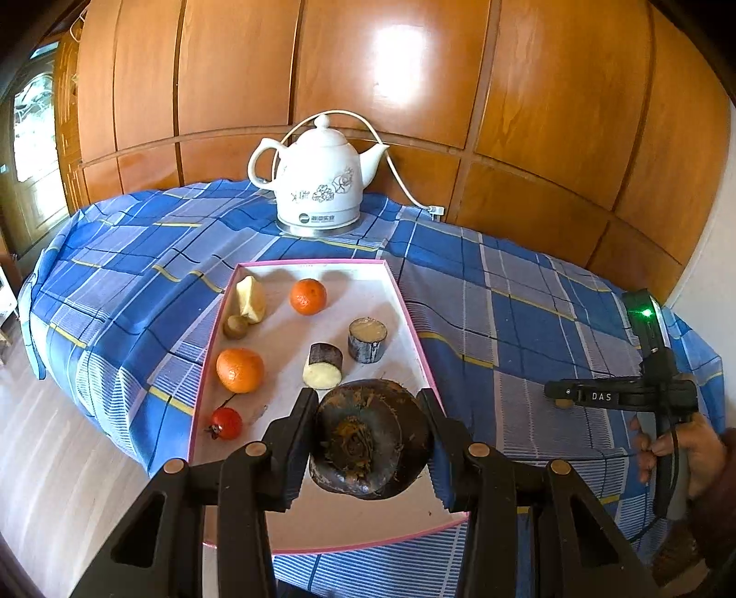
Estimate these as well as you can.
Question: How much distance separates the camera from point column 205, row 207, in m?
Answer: 0.51 metres

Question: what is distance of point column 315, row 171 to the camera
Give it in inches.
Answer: 15 inches

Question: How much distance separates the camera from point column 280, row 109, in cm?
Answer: 48 centimetres

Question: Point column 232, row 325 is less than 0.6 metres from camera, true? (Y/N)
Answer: Y

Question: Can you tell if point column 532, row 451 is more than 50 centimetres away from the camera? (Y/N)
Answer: N

